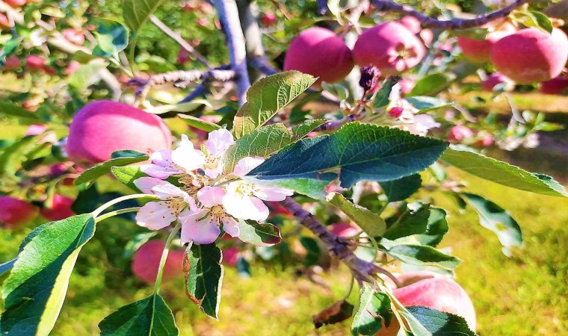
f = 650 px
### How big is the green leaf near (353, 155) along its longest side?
8.3 cm.

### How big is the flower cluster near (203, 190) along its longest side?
7.6 cm.

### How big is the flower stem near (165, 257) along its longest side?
3.8 cm.

